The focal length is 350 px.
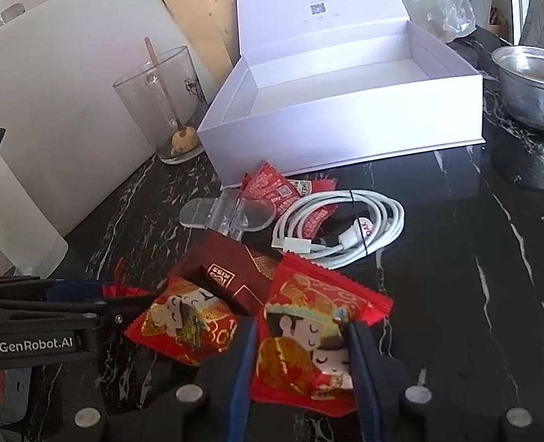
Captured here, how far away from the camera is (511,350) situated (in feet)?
0.406

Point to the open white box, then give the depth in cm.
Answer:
(342,130), 24.5 cm

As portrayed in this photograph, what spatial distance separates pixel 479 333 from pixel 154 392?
0.579 ft

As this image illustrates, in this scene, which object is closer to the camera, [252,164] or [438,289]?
[438,289]

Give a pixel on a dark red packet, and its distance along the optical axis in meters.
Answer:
[236,276], 0.196 meters

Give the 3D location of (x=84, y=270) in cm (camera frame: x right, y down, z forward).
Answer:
(-17.4, 4.4, 28.4)

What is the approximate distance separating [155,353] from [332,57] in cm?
39.3

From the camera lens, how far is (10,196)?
262 millimetres

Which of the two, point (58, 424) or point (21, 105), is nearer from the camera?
point (58, 424)

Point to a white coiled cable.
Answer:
[342,225]

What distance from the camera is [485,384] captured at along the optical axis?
118mm

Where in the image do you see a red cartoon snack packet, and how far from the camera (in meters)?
(309,354), 0.109 meters

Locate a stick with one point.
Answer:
(156, 65)

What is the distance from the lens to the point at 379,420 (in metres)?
0.065

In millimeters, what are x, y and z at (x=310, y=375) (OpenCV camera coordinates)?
(12, 51, 106)

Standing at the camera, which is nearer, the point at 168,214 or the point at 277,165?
the point at 277,165

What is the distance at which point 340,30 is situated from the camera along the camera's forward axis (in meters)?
0.382

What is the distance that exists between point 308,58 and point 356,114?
224mm

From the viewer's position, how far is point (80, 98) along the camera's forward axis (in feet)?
1.090

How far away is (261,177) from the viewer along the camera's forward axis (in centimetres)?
25.3

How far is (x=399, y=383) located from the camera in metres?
0.076

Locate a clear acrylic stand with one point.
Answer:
[230,214]

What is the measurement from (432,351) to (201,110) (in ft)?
1.007
